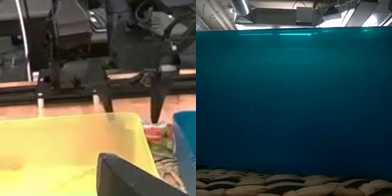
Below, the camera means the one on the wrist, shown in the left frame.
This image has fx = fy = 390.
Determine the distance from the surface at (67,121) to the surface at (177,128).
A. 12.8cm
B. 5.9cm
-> A.
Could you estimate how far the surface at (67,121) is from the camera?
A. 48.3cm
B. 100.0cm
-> A.
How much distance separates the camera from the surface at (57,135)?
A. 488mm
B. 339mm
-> A.
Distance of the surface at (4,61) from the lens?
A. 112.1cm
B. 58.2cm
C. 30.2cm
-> A.
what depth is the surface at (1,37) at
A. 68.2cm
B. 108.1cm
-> B.
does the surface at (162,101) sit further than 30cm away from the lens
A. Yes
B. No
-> A.
